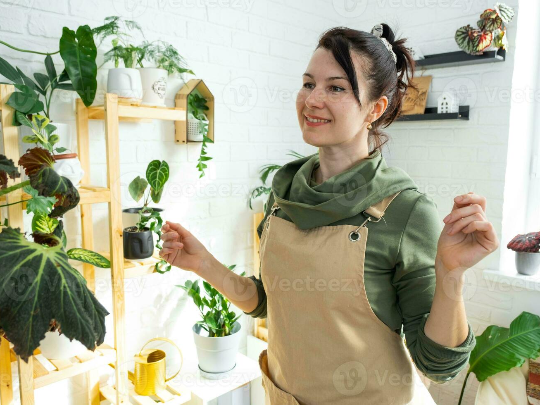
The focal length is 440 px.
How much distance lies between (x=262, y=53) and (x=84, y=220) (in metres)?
1.21

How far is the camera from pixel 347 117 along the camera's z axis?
106 cm

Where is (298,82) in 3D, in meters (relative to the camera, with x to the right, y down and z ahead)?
(0.16, -0.67, 2.44)

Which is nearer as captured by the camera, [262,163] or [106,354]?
[106,354]

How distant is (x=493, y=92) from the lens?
2.04 metres

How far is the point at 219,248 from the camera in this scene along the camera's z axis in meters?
2.14

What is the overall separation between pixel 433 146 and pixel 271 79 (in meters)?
0.92

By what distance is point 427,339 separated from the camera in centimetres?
90

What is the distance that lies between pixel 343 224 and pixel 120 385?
3.60 ft

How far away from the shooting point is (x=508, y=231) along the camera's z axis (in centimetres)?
208

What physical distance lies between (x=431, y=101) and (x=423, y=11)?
18.3 inches

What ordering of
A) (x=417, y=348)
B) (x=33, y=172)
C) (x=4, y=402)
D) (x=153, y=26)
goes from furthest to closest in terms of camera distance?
(x=153, y=26) → (x=4, y=402) → (x=417, y=348) → (x=33, y=172)

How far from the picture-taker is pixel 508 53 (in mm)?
1974

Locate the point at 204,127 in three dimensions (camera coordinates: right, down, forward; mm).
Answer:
(-282, -320, 1871)

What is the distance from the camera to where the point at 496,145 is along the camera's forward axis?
6.71 feet

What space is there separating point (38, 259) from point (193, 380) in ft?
5.27

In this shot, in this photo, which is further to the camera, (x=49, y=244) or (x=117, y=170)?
(x=117, y=170)

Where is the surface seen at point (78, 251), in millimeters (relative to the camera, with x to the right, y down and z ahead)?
(-579, 149, 1316)

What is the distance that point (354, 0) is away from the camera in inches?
101

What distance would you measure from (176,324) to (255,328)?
501 millimetres

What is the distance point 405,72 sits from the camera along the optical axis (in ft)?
3.99

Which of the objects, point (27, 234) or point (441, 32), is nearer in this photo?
point (27, 234)

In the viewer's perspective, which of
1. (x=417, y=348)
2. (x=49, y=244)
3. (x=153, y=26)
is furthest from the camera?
(x=153, y=26)
